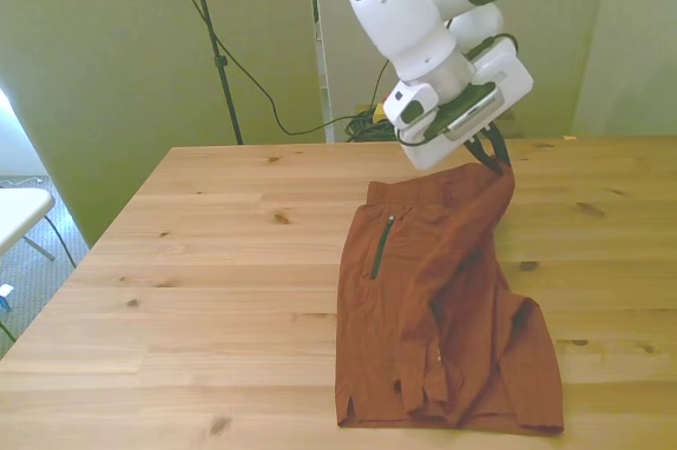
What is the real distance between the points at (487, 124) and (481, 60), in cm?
8.9
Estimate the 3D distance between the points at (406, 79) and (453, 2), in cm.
10.9
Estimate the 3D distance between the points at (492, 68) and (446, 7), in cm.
9.8
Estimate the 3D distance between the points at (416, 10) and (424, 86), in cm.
9.2
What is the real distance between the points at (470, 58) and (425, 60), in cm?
8.2
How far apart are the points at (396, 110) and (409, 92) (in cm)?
2.8
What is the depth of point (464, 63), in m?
0.581
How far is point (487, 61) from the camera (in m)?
0.605
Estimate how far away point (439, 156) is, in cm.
64.7
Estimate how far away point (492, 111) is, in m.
0.635
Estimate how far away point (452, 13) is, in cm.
59.5
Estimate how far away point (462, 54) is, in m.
0.583
